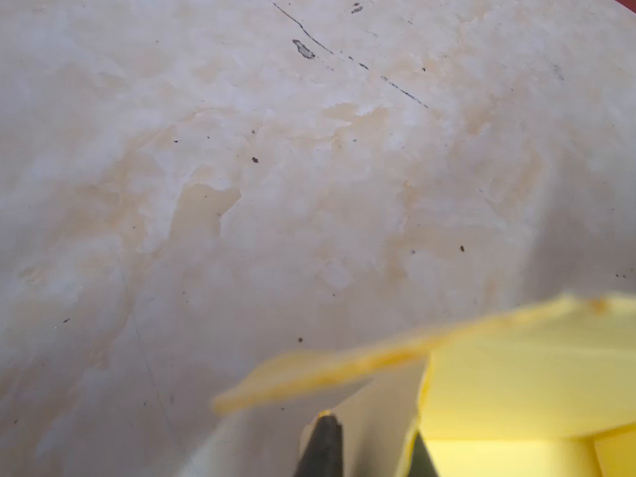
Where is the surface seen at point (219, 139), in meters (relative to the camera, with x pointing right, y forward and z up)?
(-0.058, 0.258, 0.057)

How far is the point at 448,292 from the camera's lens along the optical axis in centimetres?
23.6

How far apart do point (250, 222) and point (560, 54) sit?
1.101ft

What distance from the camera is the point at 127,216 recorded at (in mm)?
228

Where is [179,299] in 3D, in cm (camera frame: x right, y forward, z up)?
(-6.4, 21.3, -2.6)

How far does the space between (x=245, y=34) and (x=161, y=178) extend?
5.14 inches

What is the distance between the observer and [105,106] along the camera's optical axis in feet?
0.841

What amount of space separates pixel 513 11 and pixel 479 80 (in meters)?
0.126

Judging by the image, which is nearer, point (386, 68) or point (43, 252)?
point (43, 252)

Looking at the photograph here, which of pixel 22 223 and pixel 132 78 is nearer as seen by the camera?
pixel 22 223

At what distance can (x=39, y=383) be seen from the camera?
18.9 centimetres

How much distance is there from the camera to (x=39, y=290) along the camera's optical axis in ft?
0.675

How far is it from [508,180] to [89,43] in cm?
28.9

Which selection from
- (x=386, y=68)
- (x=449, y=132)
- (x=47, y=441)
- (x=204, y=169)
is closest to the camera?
(x=47, y=441)

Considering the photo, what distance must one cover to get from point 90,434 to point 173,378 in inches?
1.31

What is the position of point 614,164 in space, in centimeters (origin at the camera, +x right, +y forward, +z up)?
(23.7, 31.0, 5.5)

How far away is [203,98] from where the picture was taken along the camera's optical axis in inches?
10.66

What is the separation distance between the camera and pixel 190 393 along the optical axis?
0.195 metres

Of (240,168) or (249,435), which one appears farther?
(240,168)

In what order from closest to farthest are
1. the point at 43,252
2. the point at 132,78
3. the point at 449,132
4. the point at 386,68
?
1. the point at 43,252
2. the point at 132,78
3. the point at 449,132
4. the point at 386,68

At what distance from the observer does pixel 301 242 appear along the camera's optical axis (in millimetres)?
235

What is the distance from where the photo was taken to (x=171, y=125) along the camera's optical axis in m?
0.258

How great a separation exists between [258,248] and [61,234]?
3.64 inches
